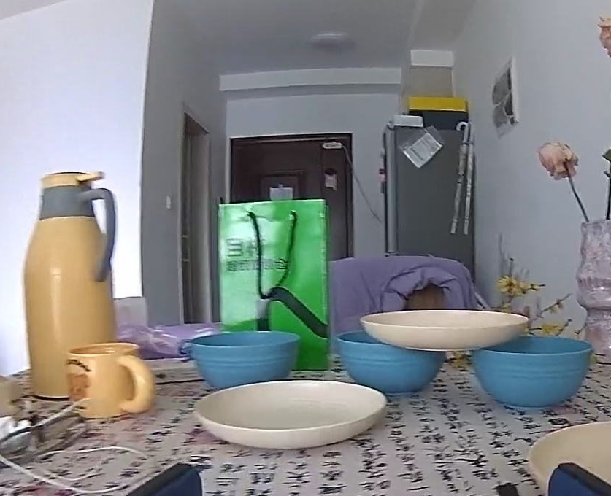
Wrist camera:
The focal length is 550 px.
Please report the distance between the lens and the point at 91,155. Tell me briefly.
The z-distance from the camera to the point at 91,155 is 303.4 centimeters.
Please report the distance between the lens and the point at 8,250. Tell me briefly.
The z-distance from the camera to the point at 8,250 is 304.7 centimeters.
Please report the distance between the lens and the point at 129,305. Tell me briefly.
The z-distance from the camera to the point at 129,305 is 91.5 centimeters.
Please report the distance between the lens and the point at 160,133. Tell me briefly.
The z-distance from the camera to the point at 160,133 is 336.7 centimeters.
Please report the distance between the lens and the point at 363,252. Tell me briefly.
The z-distance from the camera to the point at 363,252 is 506.8 centimeters.
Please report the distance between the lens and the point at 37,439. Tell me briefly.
The z-distance from the camera to the point at 37,439 is 46.6 centimeters.
